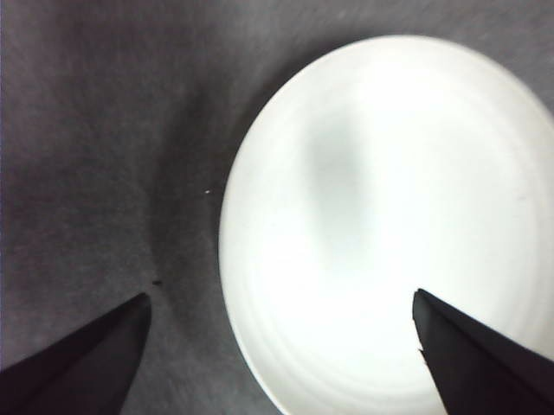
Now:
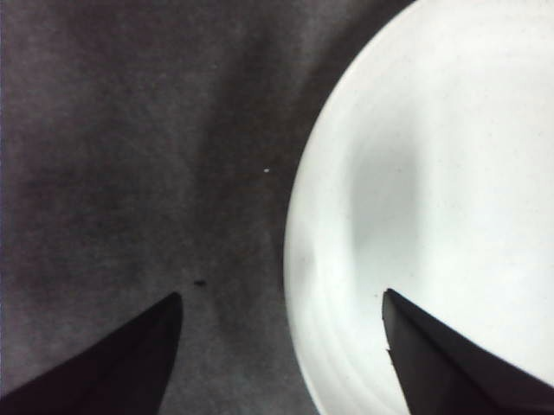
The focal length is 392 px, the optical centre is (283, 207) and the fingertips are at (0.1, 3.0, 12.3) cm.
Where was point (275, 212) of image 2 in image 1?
[215, 224]
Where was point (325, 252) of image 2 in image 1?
[256, 255]
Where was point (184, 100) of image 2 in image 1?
[141, 142]
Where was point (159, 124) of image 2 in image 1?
[121, 160]
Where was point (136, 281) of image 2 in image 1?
[105, 283]
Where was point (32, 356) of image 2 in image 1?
[19, 349]
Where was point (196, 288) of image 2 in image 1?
[154, 287]
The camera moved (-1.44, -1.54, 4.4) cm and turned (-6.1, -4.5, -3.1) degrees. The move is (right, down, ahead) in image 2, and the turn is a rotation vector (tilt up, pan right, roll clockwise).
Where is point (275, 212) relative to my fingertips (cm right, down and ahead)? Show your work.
In image 1: (215, 224)
Lens distortion: small
Without the rotation = (215, 224) rotated by (6.1, 4.5, 3.1) degrees = (247, 179)
Shift in y = 179 - 212 = -33 px
Pixels from centre = 179 - 207 = -28 px
Depth = (focal length × move down - pixels from centre × move ahead) / shift = (392 × (-1.54) - (-28) × 4.4) / (-33) = (-603.68 - (-123.2)) / (-33) = -480.48 / (-33) = 14.6 cm
Right of the camera = (x - centre x) × depth / focal length = (275 - 283) × 14.6 / 392 = -0.3 cm
Down from the camera = (y - centre y) × depth / focal length = (212 - 207) × 14.6 / 392 = 0.2 cm
From the fingertips = (right, down, depth) - fingertips = (-0.3, 0.2, 14.6) - (0.1, 3.0, 12.3) = (-0.4, -2.8, 2.3) cm
Between the fingers? no
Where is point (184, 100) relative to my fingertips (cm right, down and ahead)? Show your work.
In image 1: (141, 142)
Lens distortion: small
Without the rotation = (141, 142) rotated by (6.1, 4.5, 3.1) degrees = (177, 94)
Shift in x = 177 - 184 = -7 px, too small to triangulate
Depth by eye ≈ 13.8 cm
Right of the camera = (x - centre x) × depth / focal length = (184 - 283) × 13.8 / 392 = -3.5 cm
Down from the camera = (y - centre y) × depth / focal length = (100 - 207) × 13.8 / 392 = -3.8 cm
From the fingertips = (right, down, depth) - fingertips = (-3.5, -3.8, 13.8) - (0.1, 3.0, 12.3) = (-3.6, -6.8, 1.5) cm
Between the fingers? no
